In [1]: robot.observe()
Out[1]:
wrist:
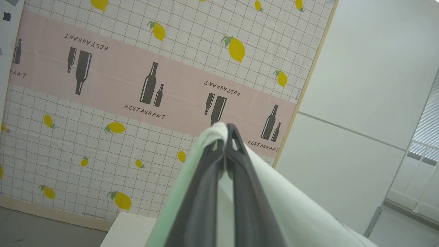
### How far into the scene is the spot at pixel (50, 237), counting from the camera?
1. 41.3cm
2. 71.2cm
2

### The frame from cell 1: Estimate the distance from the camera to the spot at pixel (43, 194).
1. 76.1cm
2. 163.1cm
1

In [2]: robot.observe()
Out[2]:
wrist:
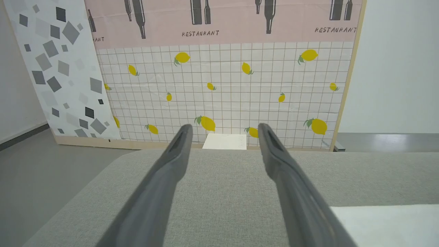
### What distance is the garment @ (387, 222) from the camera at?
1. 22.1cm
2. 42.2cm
1

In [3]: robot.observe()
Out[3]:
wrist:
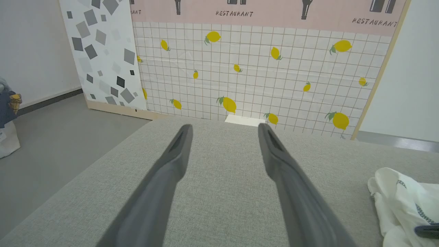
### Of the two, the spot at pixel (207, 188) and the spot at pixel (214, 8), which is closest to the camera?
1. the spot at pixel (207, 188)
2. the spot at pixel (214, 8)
1

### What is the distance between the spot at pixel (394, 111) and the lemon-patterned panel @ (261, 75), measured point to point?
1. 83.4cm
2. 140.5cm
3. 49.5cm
1

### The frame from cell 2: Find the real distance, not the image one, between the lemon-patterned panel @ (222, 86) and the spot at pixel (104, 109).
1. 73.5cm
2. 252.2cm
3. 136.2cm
1

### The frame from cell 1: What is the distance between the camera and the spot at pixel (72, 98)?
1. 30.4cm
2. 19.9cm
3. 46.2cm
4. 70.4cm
4

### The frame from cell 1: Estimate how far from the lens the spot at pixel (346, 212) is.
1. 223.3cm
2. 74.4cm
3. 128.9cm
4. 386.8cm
3

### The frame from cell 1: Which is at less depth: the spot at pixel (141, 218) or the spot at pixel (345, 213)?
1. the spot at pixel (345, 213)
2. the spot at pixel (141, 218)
2

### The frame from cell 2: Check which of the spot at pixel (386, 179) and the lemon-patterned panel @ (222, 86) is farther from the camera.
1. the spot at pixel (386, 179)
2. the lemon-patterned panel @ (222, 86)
2

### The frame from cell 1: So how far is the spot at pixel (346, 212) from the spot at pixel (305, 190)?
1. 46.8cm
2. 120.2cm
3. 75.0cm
1

